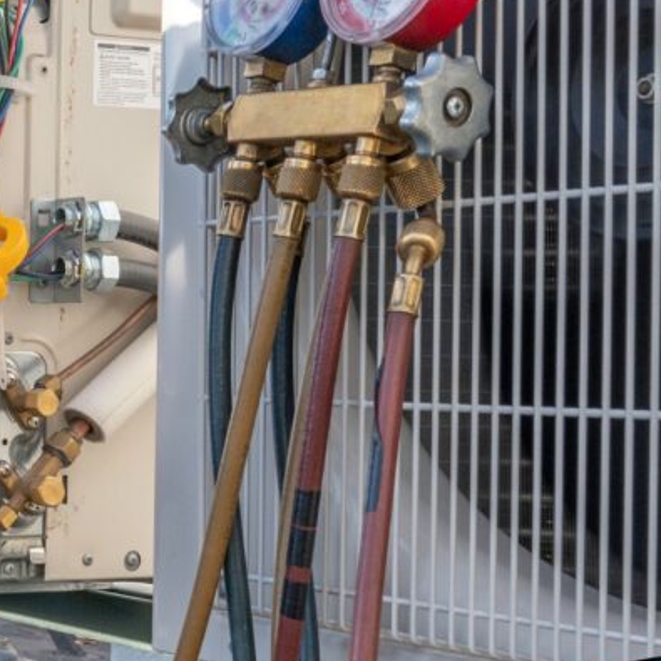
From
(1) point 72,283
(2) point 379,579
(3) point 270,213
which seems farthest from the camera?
(1) point 72,283

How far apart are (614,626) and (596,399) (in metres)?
0.13

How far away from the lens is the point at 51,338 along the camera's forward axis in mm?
1938

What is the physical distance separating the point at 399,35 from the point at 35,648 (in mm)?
2776

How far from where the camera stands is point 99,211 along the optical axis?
1919mm

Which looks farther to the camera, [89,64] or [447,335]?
[89,64]

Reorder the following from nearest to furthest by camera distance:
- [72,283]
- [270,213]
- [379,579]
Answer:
[379,579], [270,213], [72,283]

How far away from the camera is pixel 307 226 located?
1.25m

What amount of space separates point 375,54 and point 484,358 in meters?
0.22

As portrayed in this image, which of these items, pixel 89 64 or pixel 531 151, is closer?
pixel 531 151

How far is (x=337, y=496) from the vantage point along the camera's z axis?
4.09 feet

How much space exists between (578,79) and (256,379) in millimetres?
283

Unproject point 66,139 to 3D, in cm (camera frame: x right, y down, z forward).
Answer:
(-29, -21, 195)

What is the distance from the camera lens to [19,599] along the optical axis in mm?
2112

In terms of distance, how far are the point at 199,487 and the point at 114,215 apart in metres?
0.63

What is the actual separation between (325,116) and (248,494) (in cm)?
31

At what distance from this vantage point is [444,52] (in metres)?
1.16

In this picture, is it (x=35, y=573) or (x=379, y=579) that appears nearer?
(x=379, y=579)

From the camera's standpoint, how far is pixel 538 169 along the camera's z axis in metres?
1.10

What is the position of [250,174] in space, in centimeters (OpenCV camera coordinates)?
(-5, -11, 123)

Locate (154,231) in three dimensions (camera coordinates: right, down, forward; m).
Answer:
(-0.19, -0.11, 1.98)

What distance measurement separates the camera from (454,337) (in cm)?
117

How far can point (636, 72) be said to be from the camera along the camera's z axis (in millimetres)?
1037
